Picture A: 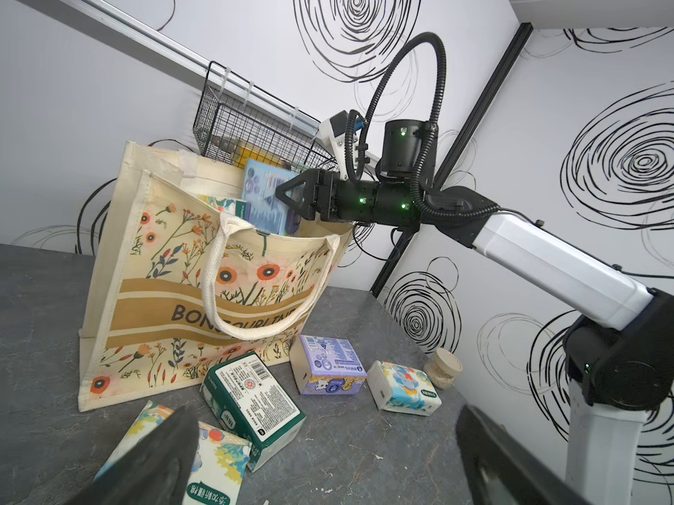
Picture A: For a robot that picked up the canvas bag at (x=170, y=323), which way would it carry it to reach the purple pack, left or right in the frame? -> Right
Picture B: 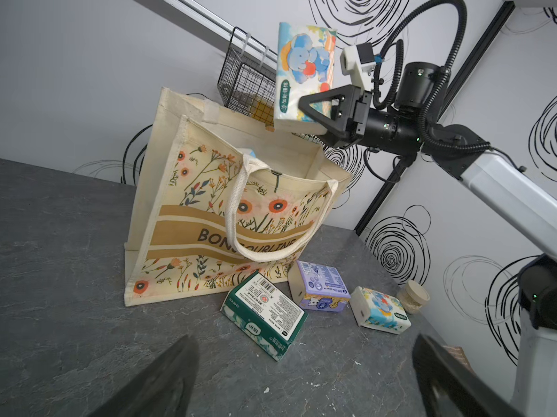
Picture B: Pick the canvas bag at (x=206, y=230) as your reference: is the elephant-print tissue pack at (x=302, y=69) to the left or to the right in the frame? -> Right
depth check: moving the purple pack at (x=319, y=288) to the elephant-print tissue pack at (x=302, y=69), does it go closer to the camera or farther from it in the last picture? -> Closer
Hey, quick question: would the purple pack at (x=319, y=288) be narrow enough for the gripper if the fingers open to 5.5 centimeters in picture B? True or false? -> False
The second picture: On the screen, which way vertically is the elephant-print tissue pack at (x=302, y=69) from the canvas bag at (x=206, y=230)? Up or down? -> Up
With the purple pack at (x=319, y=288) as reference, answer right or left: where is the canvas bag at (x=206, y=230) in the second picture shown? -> Left
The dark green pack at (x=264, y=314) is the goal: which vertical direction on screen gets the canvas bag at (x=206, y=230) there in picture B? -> Down
